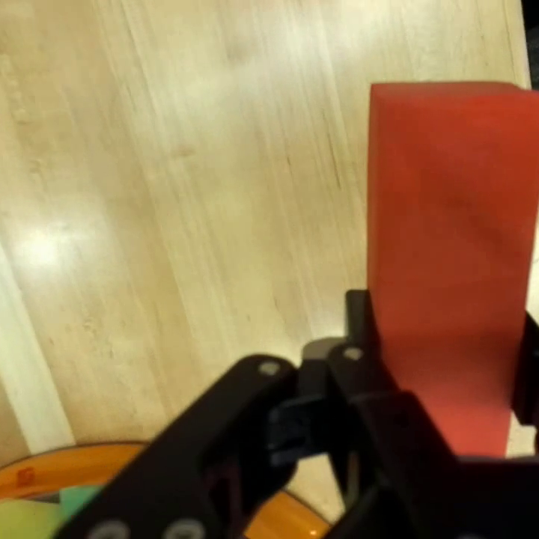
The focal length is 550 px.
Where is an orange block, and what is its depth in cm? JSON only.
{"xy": [459, 132], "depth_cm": 12.0}
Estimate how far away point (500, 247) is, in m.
0.131
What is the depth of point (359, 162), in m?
0.257
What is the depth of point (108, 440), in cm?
29.6
